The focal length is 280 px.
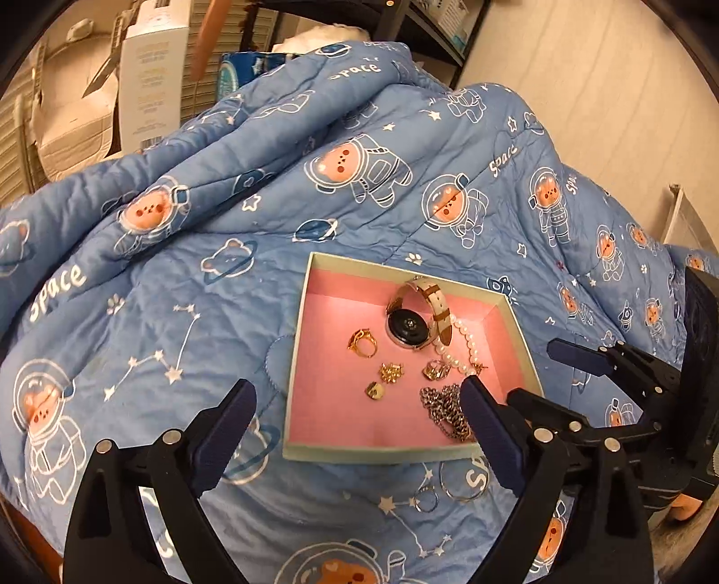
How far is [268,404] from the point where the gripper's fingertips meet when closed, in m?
0.083

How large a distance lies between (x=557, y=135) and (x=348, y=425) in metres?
1.371

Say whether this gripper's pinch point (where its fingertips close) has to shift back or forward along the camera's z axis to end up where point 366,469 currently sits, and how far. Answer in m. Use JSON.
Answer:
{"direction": "forward", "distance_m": 0.030}

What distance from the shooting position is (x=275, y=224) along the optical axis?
277mm

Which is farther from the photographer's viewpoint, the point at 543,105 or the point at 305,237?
the point at 543,105

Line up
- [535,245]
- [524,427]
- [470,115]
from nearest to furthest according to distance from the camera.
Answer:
[524,427] → [470,115] → [535,245]

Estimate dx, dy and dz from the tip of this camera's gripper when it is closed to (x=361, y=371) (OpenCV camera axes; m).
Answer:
(0.002, 0.019, 0.082)

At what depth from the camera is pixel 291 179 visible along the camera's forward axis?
0.853 ft

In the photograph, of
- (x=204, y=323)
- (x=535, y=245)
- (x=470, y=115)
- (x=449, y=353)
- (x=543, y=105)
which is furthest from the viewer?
(x=543, y=105)

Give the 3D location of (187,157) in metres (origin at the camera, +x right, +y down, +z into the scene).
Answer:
(-0.180, -0.152, 0.218)

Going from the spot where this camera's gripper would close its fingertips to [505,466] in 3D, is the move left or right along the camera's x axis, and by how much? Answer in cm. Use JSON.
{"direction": "right", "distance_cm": 4.6}

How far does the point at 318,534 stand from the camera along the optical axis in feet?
0.399

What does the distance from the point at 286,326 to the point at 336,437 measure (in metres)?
0.097

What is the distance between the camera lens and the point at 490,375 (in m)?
0.243

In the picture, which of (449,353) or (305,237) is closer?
(449,353)

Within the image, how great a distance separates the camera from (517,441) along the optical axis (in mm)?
65

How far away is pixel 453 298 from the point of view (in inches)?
10.14

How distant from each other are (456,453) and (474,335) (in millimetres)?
150

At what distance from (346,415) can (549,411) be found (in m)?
0.134

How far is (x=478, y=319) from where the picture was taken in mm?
282

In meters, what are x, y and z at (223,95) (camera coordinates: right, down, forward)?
(-0.252, -0.386, 0.356)

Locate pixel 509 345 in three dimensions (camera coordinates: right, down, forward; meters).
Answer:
(0.145, 0.041, 0.235)

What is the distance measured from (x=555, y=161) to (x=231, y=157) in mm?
462

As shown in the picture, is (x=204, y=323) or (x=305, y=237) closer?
(x=204, y=323)

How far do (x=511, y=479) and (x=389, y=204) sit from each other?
0.953 ft

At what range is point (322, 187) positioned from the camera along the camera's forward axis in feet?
0.873

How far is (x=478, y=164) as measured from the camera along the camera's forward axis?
296mm
